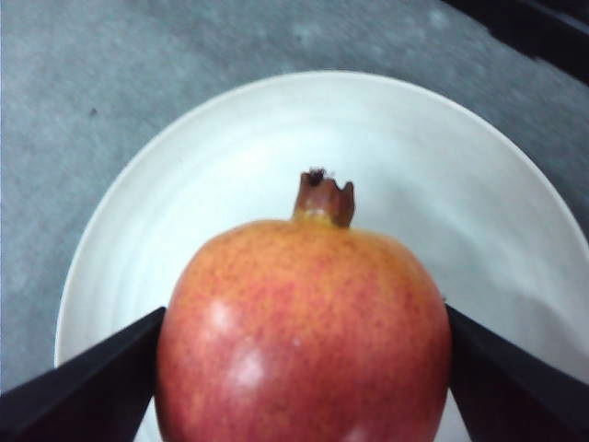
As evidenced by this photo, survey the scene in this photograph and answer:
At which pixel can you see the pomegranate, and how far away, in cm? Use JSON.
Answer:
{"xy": [303, 331], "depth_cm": 8.2}

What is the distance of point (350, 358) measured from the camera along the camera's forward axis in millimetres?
81

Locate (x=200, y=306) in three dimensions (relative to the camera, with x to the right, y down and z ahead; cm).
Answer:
(-2.2, 1.9, 9.0)

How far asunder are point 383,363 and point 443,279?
3.56 inches

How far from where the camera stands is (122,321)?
0.617 ft

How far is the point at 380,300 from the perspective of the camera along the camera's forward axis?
0.09m

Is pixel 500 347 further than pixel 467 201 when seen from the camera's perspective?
No

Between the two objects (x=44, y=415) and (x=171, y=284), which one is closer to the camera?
(x=44, y=415)

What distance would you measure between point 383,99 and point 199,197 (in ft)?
0.32

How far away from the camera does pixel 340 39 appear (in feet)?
0.68

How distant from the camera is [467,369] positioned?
105mm

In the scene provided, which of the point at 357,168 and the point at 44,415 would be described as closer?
the point at 44,415

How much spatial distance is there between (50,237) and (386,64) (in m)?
0.19

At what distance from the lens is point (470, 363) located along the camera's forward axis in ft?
0.34

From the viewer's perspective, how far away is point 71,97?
0.24m

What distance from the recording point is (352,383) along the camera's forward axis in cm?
8.0

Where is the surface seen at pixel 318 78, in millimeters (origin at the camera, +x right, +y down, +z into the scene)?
(7, -60, 178)

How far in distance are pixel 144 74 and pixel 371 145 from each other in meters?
0.14

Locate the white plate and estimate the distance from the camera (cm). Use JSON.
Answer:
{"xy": [231, 146], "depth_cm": 19.5}
